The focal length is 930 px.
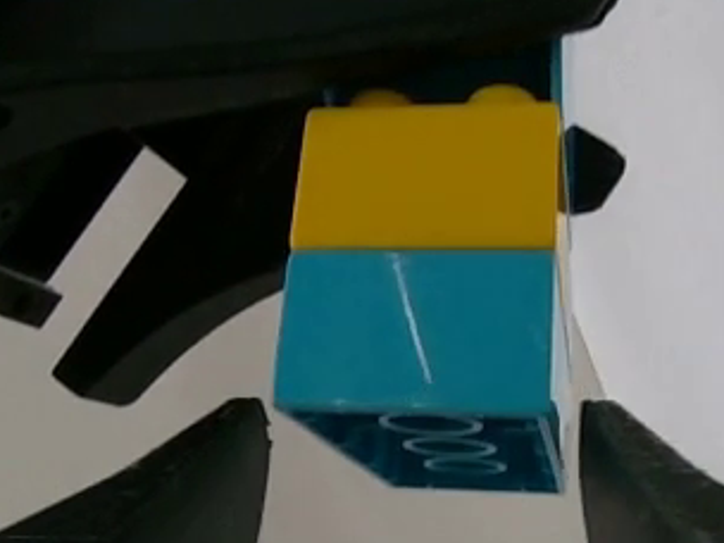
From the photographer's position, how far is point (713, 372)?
19.30 inches

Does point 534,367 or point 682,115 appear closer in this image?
point 534,367

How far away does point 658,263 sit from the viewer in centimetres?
53.0

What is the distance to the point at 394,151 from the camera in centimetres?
11.2

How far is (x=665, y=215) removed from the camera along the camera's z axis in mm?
511

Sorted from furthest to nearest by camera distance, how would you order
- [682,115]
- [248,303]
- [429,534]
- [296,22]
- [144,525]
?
[429,534], [682,115], [248,303], [296,22], [144,525]

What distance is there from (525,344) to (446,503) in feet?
1.86

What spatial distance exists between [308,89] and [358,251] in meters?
0.02

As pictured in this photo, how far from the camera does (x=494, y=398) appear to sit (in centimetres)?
10.1

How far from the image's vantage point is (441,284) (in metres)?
0.11

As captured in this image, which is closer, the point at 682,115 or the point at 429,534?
the point at 682,115

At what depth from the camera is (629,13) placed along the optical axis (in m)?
0.50

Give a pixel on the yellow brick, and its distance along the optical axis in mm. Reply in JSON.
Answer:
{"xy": [427, 170], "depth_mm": 110}

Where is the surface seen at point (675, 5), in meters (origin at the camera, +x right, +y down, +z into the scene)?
(0.155, -0.131, 0.454)

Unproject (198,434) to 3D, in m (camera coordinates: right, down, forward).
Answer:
(-0.022, 0.022, 0.128)

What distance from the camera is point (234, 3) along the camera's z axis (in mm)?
119

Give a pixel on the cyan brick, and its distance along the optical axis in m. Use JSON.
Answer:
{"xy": [420, 360], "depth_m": 0.104}

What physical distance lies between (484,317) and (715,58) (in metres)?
0.37

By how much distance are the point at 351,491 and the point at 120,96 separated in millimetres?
556
